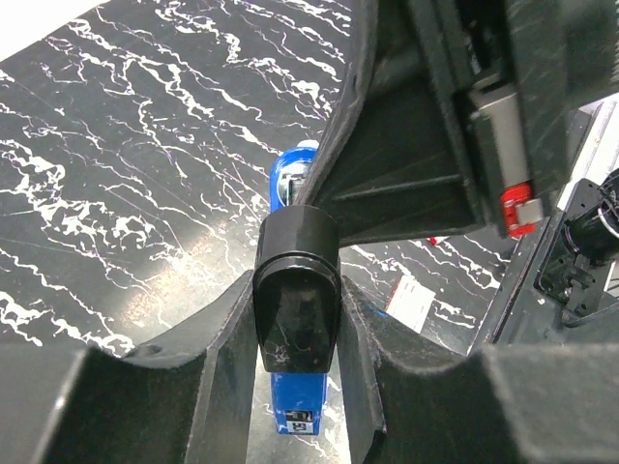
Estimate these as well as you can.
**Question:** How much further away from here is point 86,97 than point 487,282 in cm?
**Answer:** 6.6 cm

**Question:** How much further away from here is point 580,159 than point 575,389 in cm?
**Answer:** 50.4 cm

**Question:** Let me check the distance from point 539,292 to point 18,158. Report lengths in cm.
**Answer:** 63.6 cm

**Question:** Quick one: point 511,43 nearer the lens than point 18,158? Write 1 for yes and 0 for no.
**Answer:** 1

